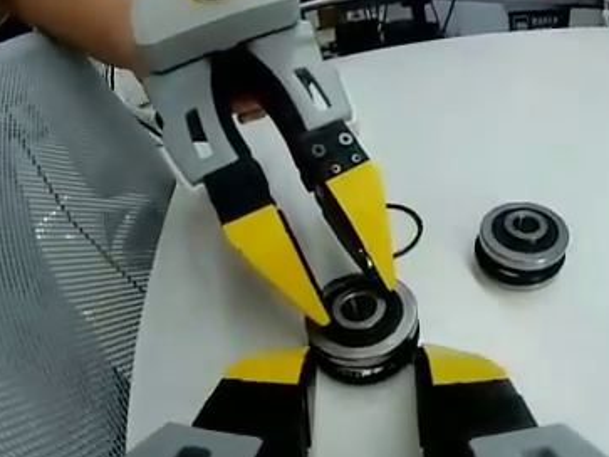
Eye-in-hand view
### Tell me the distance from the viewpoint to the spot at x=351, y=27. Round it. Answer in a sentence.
The z-distance from the camera to the spot at x=351, y=27 is 2.95 m.

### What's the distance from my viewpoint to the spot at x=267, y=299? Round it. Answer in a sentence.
Judging by eye, the spot at x=267, y=299 is 0.17 m from the camera.

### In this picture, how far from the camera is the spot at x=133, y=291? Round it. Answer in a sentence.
The estimated depth of the spot at x=133, y=291 from the camera is 0.21 m.

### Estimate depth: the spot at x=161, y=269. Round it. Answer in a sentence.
Relative to the camera, the spot at x=161, y=269 sits at a depth of 0.21 m.

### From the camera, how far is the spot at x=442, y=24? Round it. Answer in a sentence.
From the viewpoint of this photo, the spot at x=442, y=24 is 2.01 m away.

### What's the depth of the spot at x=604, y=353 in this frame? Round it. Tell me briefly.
The spot at x=604, y=353 is at a depth of 0.09 m.

